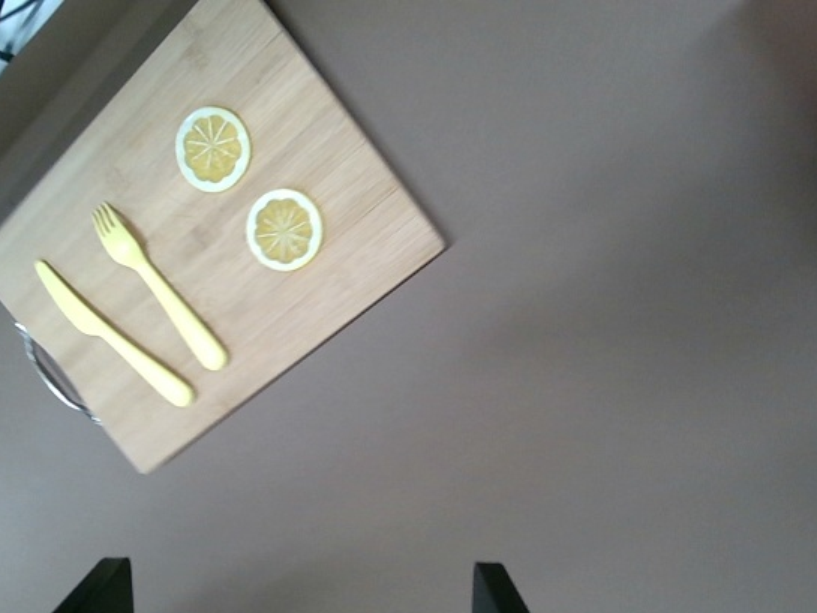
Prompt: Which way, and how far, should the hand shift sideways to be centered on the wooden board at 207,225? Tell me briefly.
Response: That's 9.3cm left.

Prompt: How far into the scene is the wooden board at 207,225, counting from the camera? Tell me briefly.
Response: About 44.7cm from the camera.

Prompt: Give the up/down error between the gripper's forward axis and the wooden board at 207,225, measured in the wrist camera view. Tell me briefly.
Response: 13.1cm up in the tool frame.

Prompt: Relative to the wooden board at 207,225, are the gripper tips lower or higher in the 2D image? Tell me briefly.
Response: The gripper tips are lower in the 2D image.

